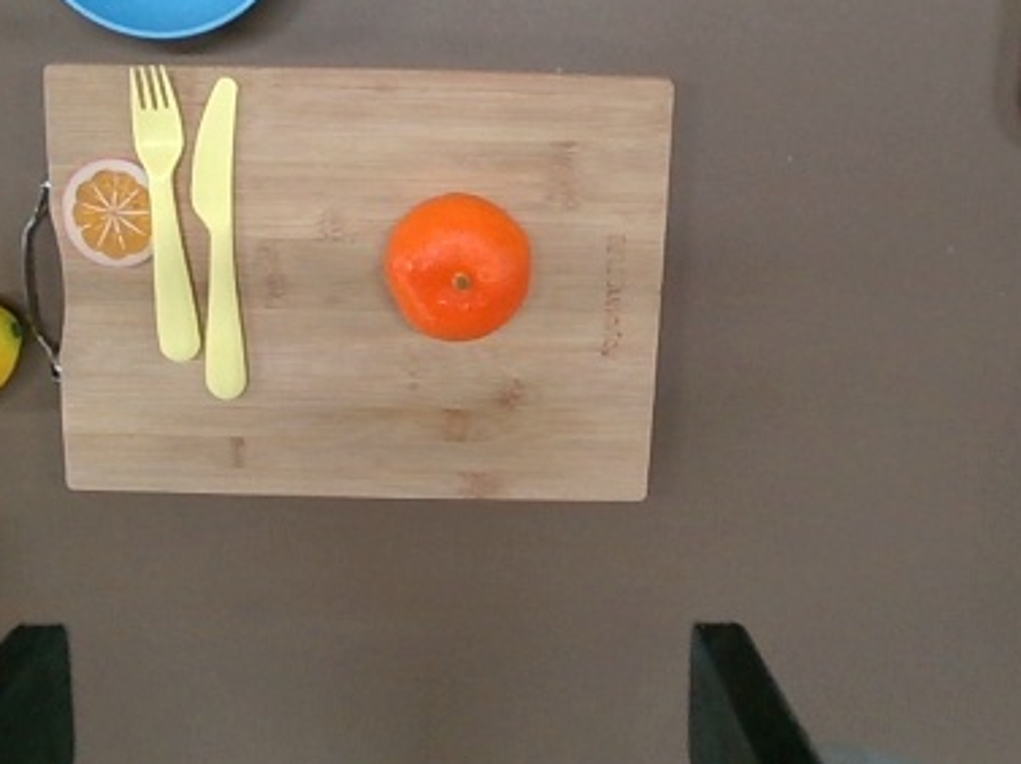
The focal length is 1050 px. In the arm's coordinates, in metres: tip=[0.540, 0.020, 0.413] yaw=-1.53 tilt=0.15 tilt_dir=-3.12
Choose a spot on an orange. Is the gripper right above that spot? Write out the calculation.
Orange: pixel (456, 264)
Spot straight below the gripper: (431, 196)
Gap right in the image ≈ 0.013 m
Gap up in the image ≈ -0.027 m
Image right, in the arm's axes = (cos(yaw), sin(yaw)) = (cos(-1.53), sin(-1.53)) = (0.041, -0.999)
Image up, in the arm's axes = (-sin(yaw), cos(yaw)) = (0.999, 0.041)
Move = gap right × image right + gap up × image up = 0.013 × (0.041, -0.999) + (-0.027) × (0.999, 0.041) = (-0.026, -0.014) m
Goal = tip + move = (0.540, 0.020) + (-0.026, -0.014) = (0.514, 0.006) m
Length of the move = √((-0.026)² + (-0.014)²) = 0.030 m
Lined up (within 0.02 m)? 0.030 ≥ 0.02, so no
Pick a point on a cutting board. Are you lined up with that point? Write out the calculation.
Cutting board: pixel (361, 407)
Spot straight below the gripper: (431, 196)
Gap right in the image ≈ -0.042 m
Gap up in the image ≈ -0.121 m
Image right, in the arm's axes = (cos(yaw), sin(yaw)) = (cos(-1.53), sin(-1.53)) = (0.041, -0.999)
Image up, in the arm's axes = (-sin(yaw), cos(yaw)) = (0.999, 0.041)
Move = gap right × image right + gap up × image up = -0.042 × (0.041, -0.999) + (-0.121) × (0.999, 0.041) = (-0.123, 0.037) m
Goal = tip + move = (0.540, 0.020) + (-0.123, 0.037) = (0.417, 0.057) m
Length of the move = √((-0.123)² + 0.037²) = 0.128 m
Lined up (within 0.02 m)? 0.128 ≥ 0.02, so no
